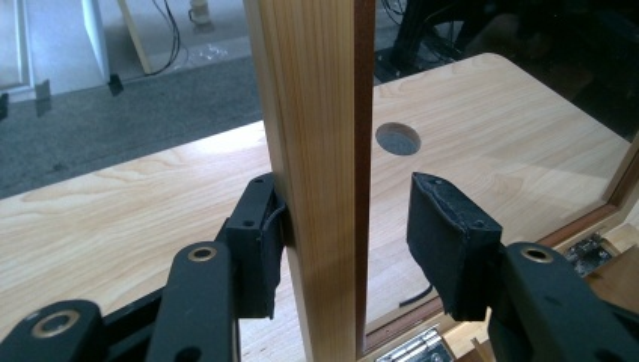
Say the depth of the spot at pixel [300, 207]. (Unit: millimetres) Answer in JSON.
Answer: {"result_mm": 76}
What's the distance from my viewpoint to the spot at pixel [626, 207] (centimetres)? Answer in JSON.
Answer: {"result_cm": 20.5}
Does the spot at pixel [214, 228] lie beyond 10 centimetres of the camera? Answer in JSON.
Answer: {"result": true}
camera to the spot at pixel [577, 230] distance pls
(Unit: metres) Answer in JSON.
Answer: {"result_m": 0.197}
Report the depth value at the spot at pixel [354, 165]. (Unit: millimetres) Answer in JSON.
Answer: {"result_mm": 75}
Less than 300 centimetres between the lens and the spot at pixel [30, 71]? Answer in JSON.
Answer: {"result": true}
